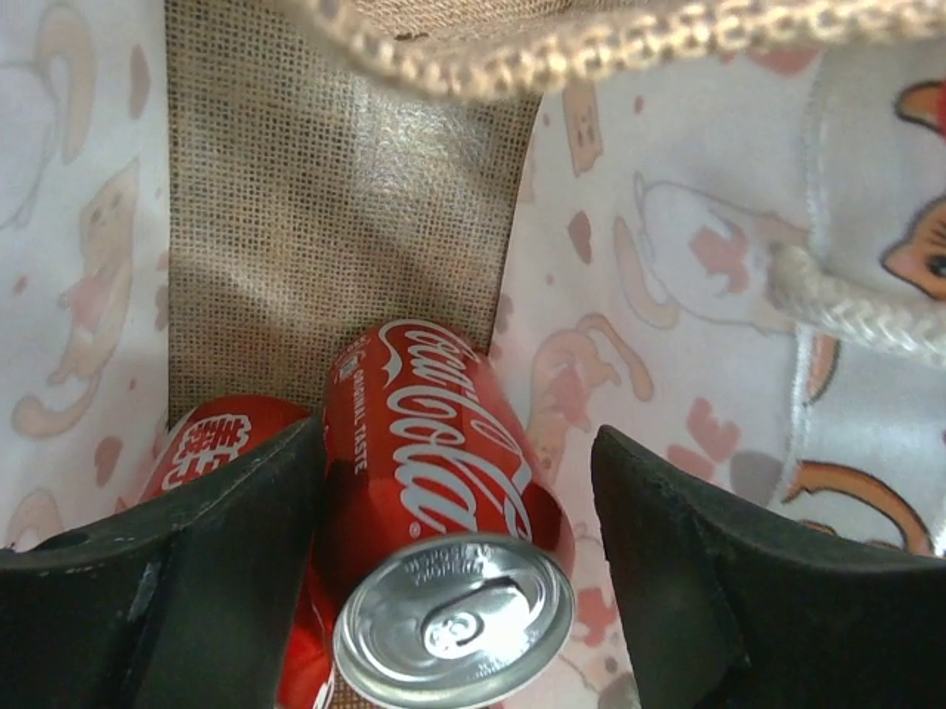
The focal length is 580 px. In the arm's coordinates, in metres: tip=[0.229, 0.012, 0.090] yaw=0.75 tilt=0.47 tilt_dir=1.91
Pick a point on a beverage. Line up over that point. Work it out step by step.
Beverage: pixel (445, 554)
Where the gripper would land: (455, 432)
Offset right in the picture ~ -0.009 m
Offset up in the picture ~ -0.001 m
Picture right, in the arm's axes = (cos(yaw), sin(yaw)) = (cos(0.75), sin(0.75)) = (0.732, 0.682)
Picture up, in the arm's axes = (-sin(yaw), cos(yaw)) = (-0.682, 0.732)
Move = offset right * picture right + offset up * picture up = -0.009 * (0.732, 0.682) + (-0.001) * (-0.682, 0.732) = (-0.006, -0.007) m
Target = tip + move = (0.229, 0.012) + (-0.006, -0.007) = (0.223, 0.005) m
Length of the move = sqrt((-0.006)**2 + (-0.007)**2) = 0.009 m
Already lined up (within 0.02 m)? 0.009 < 0.02, so yes
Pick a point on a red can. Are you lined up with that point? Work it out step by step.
Red can: pixel (228, 427)
Where the gripper would land: (455, 432)
Offset right in the picture ~ -0.065 m
Offset up in the picture ~ -0.016 m
Picture right, in the arm's axes = (cos(yaw), sin(yaw)) = (cos(0.75), sin(0.75)) = (0.732, 0.682)
Picture up, in the arm's axes = (-sin(yaw), cos(yaw)) = (-0.682, 0.732)
Move = offset right * picture right + offset up * picture up = -0.065 * (0.732, 0.682) + (-0.016) * (-0.682, 0.732) = (-0.037, -0.056) m
Target = tip + move = (0.229, 0.012) + (-0.037, -0.056) = (0.192, -0.044) m
Length of the move = sqrt((-0.037)**2 + (-0.056)**2) = 0.067 m
Lined up (within 0.02 m)? 0.067 >= 0.02, so no
